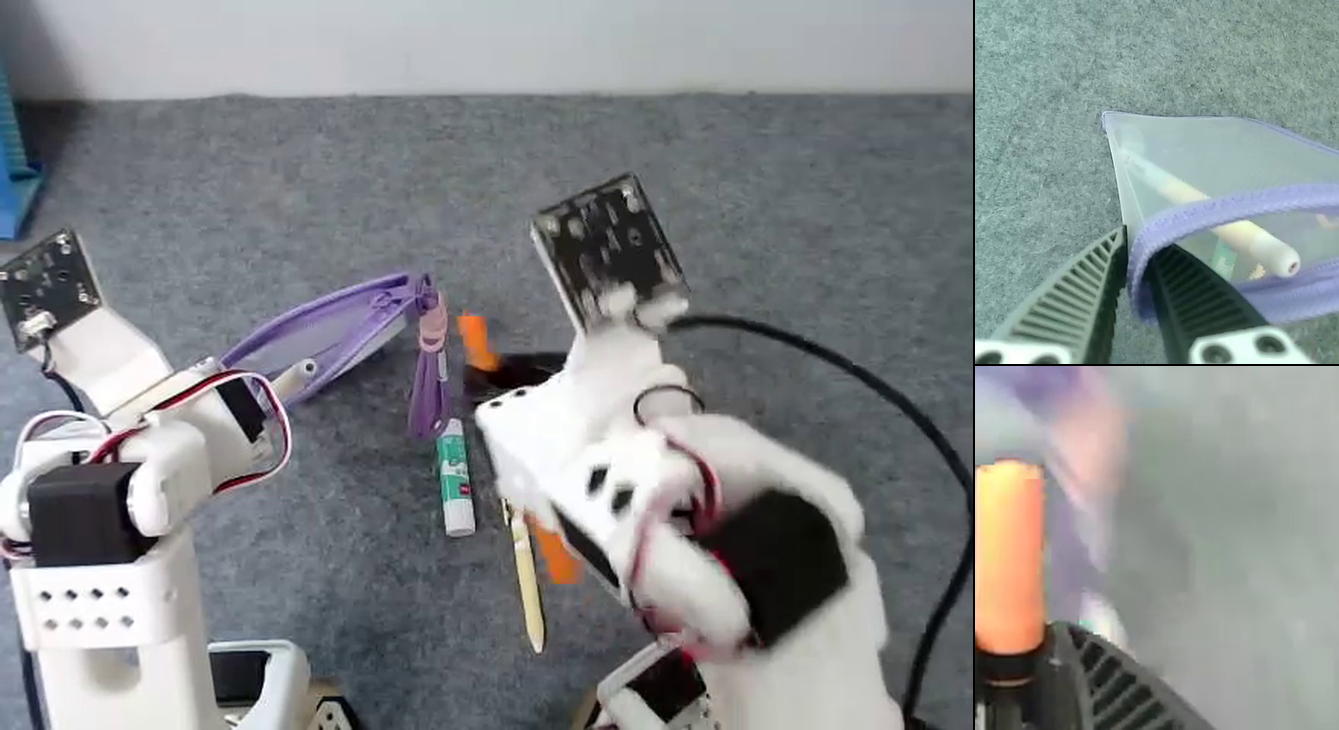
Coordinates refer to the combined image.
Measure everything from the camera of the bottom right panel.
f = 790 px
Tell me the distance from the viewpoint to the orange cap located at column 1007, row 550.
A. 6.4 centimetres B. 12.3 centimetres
B
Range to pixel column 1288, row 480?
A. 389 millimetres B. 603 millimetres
A
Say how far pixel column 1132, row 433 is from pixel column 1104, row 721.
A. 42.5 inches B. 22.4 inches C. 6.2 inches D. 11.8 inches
D
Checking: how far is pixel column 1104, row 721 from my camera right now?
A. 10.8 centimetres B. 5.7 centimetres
A
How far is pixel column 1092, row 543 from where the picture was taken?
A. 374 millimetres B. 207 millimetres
A
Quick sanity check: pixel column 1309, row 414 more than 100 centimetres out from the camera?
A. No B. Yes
A
